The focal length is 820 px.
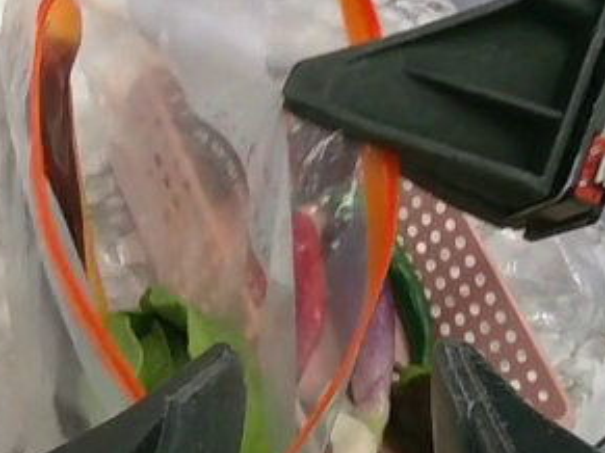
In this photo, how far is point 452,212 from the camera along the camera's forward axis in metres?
0.566

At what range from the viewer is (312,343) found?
0.232 m

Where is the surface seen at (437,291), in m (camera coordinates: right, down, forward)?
(0.097, 0.047, 0.580)

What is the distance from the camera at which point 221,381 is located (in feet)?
0.405

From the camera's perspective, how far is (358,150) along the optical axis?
0.793 feet

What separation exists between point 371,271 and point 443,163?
37 mm

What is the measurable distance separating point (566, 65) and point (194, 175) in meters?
0.117

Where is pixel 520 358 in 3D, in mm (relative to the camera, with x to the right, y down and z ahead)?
(146, 88, 532)

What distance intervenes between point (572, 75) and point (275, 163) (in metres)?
0.091

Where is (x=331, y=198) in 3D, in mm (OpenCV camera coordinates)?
(9, -8, 240)

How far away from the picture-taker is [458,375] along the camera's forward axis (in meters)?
0.119

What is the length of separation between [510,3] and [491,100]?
31mm

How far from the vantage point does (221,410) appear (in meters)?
0.121

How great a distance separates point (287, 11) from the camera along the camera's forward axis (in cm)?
25.1

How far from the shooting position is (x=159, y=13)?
253mm

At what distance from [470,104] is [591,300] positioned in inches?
21.99

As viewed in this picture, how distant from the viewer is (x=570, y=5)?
0.239 m

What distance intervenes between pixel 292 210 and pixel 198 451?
138mm
